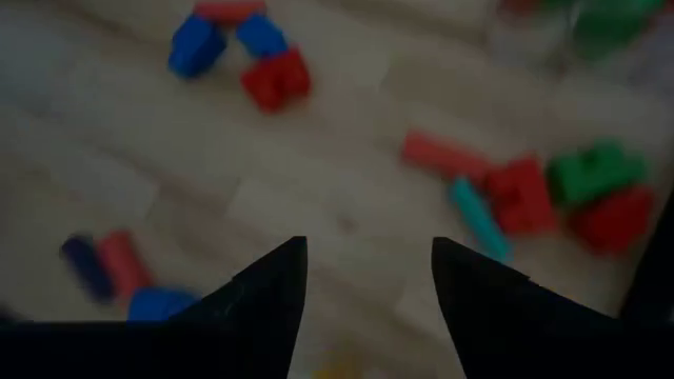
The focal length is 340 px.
> Check the distance from my fingertips to the blue block seen at [464, 196]. Use mm. Answer in JSON.
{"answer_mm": 206}
> To point my fingers straight at the red two-stud brick seen at [277, 80], up or down in my image? Answer in JSON.
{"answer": "up"}
> How far from the camera would you say the red two-stud brick seen at [277, 80] is (mm)? Answer in JSON.
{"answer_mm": 328}
> Left or right: where is the red two-stud brick seen at [277, 80] relative to the jaws? Answer in JSON.
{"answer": "left"}
> How far must the fingertips go to be at the red block seen at [516, 187] (mm)? Answer in JSON.
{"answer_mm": 220}
